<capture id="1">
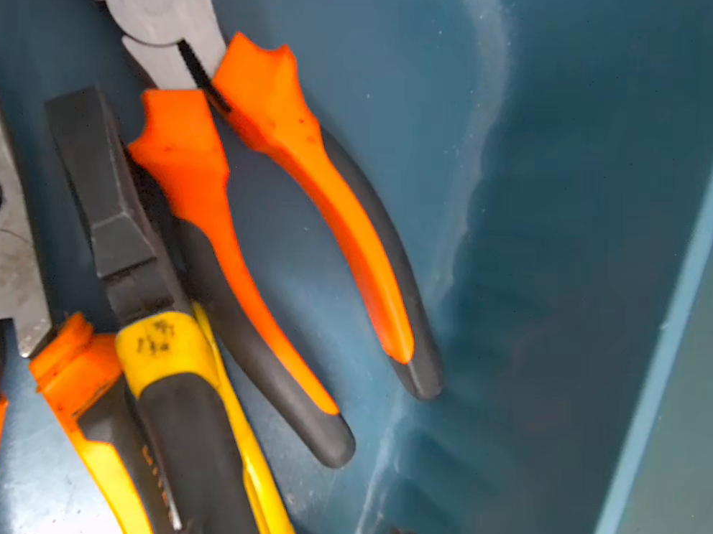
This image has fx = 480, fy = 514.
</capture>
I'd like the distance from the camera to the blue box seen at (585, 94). 0.131 m
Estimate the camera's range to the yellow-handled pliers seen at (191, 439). 0.093 m
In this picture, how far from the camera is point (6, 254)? 0.097 m
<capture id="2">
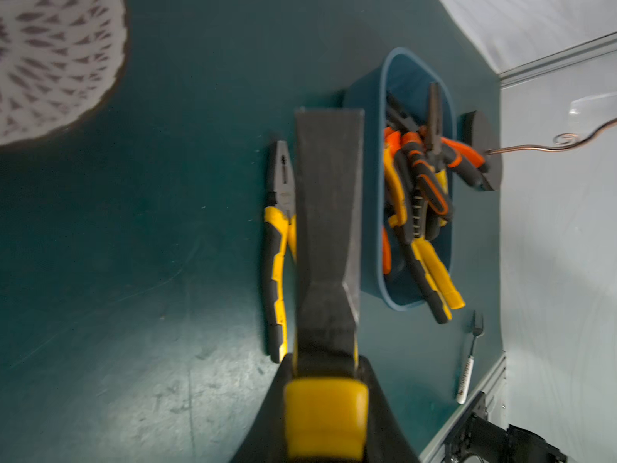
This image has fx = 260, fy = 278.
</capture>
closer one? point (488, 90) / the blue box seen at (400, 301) the blue box seen at (400, 301)
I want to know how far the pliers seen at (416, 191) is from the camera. 0.279 m
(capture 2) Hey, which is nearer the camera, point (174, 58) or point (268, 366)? point (174, 58)
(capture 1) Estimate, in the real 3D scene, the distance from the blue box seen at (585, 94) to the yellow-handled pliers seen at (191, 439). 0.121 m
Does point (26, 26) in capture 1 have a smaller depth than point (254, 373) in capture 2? yes
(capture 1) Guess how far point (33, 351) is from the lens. 0.101 m
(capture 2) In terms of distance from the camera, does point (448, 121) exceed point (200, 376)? yes
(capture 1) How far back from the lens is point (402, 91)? 0.145 m
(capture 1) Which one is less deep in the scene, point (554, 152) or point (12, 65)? point (12, 65)
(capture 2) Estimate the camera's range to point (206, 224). 0.199 m
